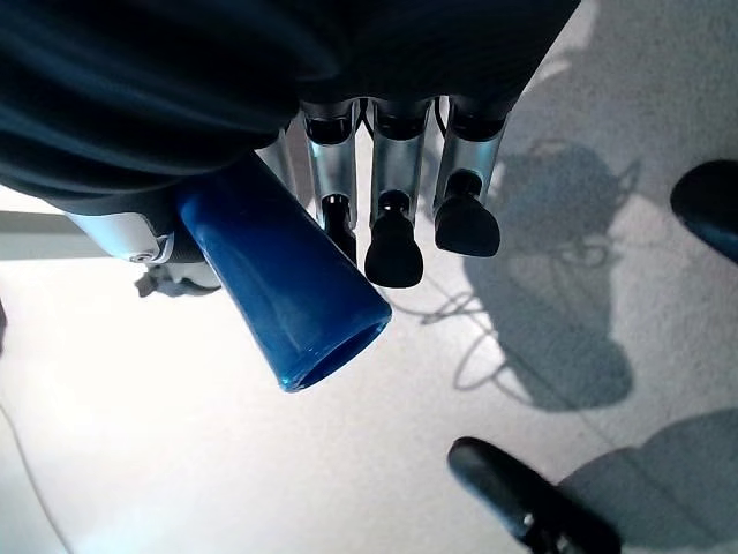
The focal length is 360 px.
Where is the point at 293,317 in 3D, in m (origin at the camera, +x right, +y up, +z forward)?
(-0.014, -0.006, 0.089)

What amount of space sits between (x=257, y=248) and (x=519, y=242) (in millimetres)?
416

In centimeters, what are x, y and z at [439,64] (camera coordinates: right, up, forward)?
(1.8, 4.6, 7.3)

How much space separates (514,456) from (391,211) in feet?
1.574

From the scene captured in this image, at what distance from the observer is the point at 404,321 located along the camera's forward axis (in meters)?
0.509

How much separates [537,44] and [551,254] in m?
0.405

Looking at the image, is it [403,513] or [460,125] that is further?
[403,513]

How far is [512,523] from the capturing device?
483 millimetres

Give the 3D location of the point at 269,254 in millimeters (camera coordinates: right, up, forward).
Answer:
(-21, 10, 91)

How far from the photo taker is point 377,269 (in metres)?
0.129

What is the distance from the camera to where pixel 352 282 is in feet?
0.296

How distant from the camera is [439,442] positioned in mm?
523

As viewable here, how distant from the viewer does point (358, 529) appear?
0.606m

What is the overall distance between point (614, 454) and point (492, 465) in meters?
0.143

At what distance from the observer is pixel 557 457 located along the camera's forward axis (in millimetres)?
469

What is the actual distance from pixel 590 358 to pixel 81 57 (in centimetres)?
50.7

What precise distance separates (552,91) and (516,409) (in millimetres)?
378

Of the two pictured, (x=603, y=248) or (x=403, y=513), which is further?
(x=403, y=513)

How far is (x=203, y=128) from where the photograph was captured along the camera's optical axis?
0.063 meters

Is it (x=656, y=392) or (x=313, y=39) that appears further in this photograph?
(x=656, y=392)

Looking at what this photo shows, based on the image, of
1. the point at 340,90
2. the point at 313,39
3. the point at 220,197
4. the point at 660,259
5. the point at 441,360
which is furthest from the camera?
the point at 441,360

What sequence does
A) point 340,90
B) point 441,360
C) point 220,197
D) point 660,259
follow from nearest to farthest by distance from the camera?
point 340,90 < point 220,197 < point 660,259 < point 441,360

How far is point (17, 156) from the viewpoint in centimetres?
6.1
